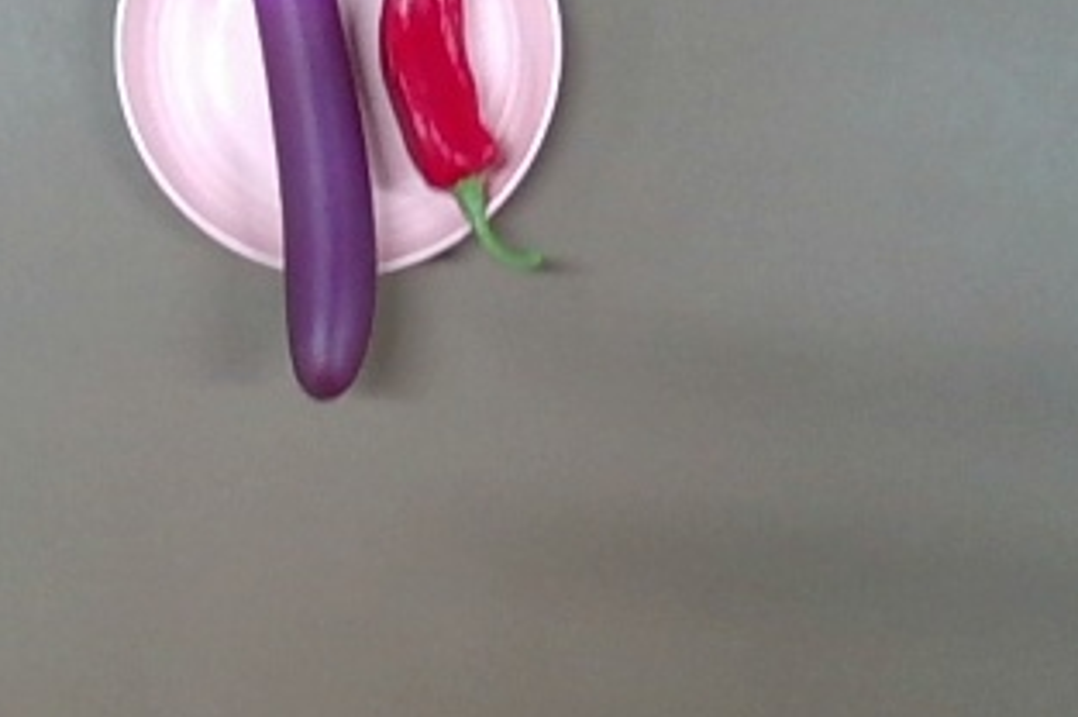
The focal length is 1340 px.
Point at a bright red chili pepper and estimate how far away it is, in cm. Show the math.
Pixel: (435, 46)
Endpoints: (390, 92), (473, 71)
Size in pixels = sqrt((473 - 390)**2 + (92 - 71)**2) = 86 px
True size ~ 3.8 cm
Depth = focal length * true size / size in pixels = 1340 * 3.8 / 86 = 59.2 cm
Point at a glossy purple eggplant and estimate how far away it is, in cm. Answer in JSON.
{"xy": [308, 115], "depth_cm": 56.7}
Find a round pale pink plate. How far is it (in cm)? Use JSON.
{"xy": [191, 60], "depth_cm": 61.3}
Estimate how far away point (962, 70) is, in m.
0.615
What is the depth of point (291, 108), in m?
0.569
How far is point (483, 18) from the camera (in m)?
0.606
